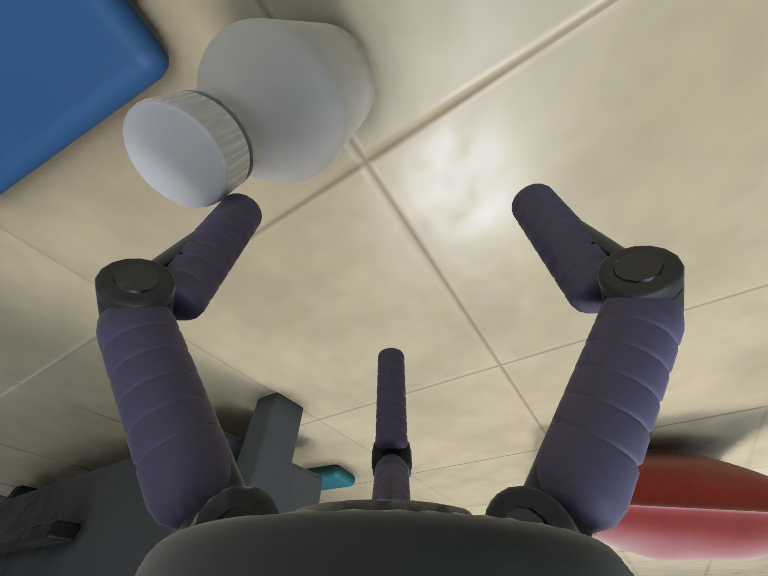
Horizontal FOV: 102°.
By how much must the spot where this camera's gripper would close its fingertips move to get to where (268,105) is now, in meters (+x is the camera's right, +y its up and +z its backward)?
(-0.045, 0.061, 0.010)

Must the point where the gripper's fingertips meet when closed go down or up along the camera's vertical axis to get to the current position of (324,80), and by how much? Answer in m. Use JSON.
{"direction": "up", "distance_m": 0.082}

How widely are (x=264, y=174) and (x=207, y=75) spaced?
0.040 metres

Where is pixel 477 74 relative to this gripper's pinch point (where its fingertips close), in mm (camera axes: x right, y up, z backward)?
(67, 149, -101)

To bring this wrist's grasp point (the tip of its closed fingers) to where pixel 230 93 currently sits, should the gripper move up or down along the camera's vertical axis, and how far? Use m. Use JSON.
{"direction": "up", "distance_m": 0.062}

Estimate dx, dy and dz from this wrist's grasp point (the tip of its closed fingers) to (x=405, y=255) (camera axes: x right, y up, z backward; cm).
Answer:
(2.2, 2.8, -21.3)

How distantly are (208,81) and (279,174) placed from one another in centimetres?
4.2

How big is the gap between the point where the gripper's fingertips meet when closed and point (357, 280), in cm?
24.1

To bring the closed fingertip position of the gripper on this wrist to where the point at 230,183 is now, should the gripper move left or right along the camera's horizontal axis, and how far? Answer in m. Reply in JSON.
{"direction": "left", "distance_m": 0.051}

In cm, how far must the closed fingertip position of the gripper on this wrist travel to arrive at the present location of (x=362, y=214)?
19.3

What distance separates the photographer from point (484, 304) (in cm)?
39.2

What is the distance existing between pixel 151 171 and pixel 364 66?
15.9 cm

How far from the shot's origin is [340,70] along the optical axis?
0.153 metres

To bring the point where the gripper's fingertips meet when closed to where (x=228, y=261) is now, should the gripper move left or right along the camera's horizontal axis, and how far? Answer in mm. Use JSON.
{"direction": "left", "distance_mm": 46}

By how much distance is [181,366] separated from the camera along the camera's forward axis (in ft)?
0.205

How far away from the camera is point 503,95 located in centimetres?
24.0

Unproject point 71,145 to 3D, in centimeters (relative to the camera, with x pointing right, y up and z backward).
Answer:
(-26.9, 12.3, -27.0)

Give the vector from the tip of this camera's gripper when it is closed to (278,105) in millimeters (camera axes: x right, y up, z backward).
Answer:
(-42, 63, 8)

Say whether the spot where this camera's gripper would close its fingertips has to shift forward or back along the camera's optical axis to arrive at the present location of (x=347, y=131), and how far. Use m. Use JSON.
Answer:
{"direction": "forward", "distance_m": 0.038}

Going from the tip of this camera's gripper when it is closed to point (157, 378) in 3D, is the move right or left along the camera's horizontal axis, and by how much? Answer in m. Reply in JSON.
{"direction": "left", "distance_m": 0.043}
